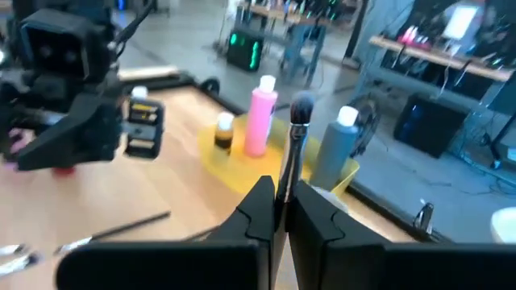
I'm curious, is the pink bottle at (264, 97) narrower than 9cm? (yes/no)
yes
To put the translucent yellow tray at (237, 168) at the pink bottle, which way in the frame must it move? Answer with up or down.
up
